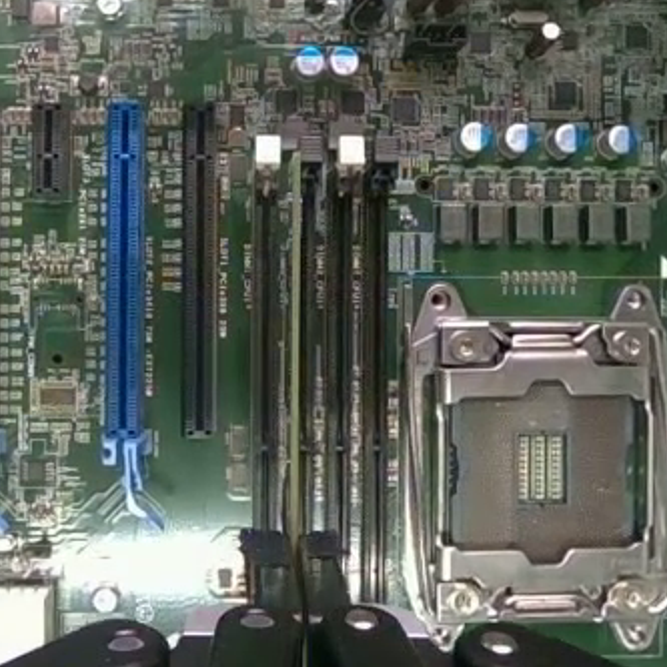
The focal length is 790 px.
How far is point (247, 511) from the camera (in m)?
0.220
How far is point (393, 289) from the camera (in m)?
0.222
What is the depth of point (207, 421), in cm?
21.7
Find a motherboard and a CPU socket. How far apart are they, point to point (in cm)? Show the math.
Motherboard: at (441, 263), depth ≈ 22.3 cm
CPU socket: at (539, 453), depth ≈ 22.0 cm
Gap across the image ≈ 6.0 cm
Depth gap = 22.3 - 22.0 = 0.3 cm
Distance = √(gap across the image² + depth gap²) = √(6.0² + 0.3²) = 6.0 cm
